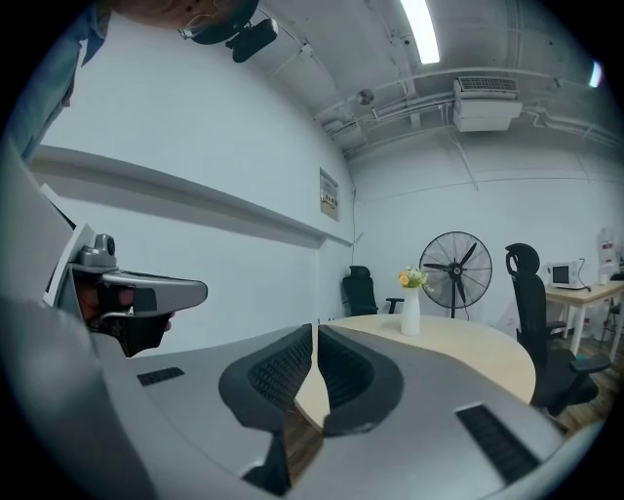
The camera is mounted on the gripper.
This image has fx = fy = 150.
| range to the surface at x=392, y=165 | 1.95 metres |
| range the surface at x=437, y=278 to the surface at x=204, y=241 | 2.07 metres |
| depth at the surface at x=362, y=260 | 2.13 metres |
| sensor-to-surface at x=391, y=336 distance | 0.64 metres |
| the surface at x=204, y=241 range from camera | 0.73 metres |
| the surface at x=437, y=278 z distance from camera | 1.32 metres |
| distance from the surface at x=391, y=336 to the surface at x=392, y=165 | 2.34 metres |
